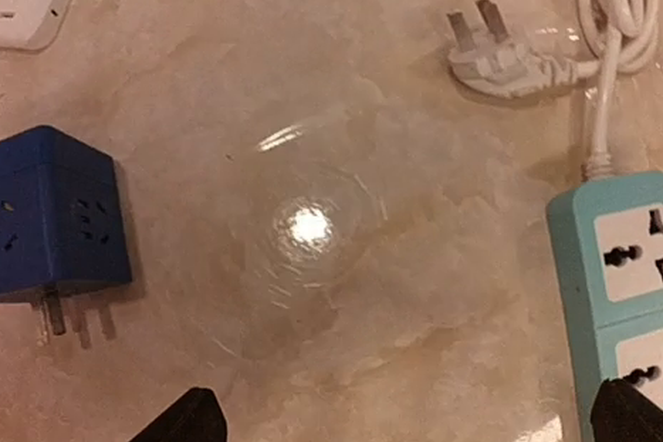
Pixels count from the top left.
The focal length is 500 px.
Query: Would nudging the white plug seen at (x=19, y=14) rightward in the camera's view give it more room from the teal power strip?
Result: No.
Query: If a horizontal line sweeps up the photo from its bottom edge, which would it touch first, the teal power strip or the white plug?
Result: The teal power strip.
Query: If a scanner read this picture from top to bottom, which of the white plug or the blue cube socket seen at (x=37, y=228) would get scanned first?
Result: The white plug.
Query: If the teal power strip tows the white plug behind it, which way is the pair heading in the image, left or right?
Result: Right.
